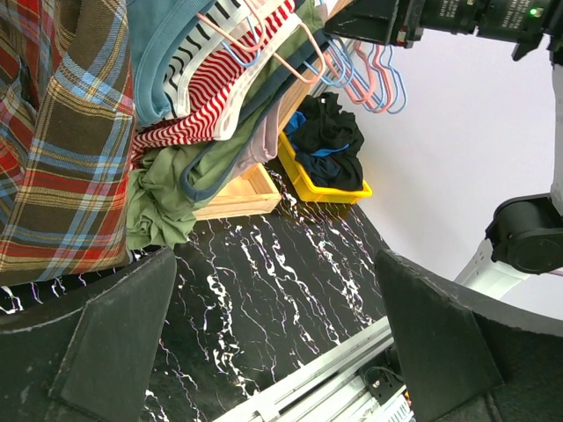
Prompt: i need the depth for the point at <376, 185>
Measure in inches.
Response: Around 39.4 inches.

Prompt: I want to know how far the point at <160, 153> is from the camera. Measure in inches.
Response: Around 19.0 inches.

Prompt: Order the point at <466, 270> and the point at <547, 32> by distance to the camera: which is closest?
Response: The point at <547, 32>.

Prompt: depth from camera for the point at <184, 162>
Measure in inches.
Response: Around 18.3 inches.

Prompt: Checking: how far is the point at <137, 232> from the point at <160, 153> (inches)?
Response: Around 4.8 inches.

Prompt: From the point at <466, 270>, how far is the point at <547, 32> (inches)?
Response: Around 13.0 inches.

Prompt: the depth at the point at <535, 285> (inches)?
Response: Around 29.8 inches.

